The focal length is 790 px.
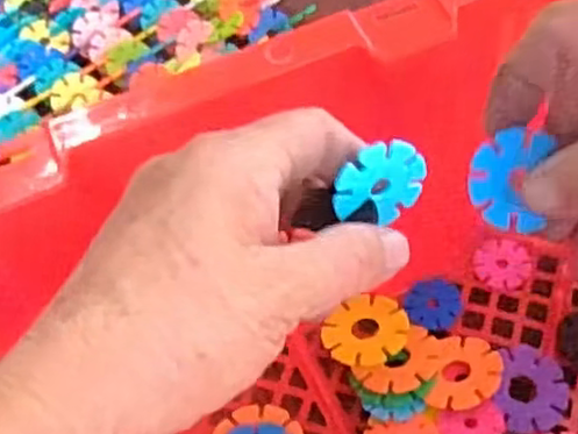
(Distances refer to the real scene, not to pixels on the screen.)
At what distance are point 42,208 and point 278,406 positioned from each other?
0.161 metres

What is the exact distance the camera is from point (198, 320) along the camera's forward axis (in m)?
0.195

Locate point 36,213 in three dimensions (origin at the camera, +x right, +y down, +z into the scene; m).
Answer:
(-0.088, -0.001, 0.287)

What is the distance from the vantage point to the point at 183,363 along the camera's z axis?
0.630ft

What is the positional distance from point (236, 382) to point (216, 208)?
0.146 feet

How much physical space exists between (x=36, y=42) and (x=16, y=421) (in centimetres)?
39.5

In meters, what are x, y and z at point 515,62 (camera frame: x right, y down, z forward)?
(0.069, -0.047, 0.239)

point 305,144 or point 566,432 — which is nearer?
point 305,144

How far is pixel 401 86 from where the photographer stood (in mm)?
298

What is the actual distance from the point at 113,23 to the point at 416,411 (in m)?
0.322

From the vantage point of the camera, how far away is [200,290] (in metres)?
0.197

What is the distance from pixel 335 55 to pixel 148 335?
5.85 inches

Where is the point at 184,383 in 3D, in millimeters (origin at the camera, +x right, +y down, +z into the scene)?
(-25, 40, 193)

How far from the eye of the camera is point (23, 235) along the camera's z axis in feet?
0.957

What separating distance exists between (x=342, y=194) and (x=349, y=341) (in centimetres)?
16.3

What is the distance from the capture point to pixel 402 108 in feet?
0.982

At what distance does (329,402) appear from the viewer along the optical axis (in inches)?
15.18

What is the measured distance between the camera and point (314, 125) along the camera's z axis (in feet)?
0.781

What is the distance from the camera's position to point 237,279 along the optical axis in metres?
0.201
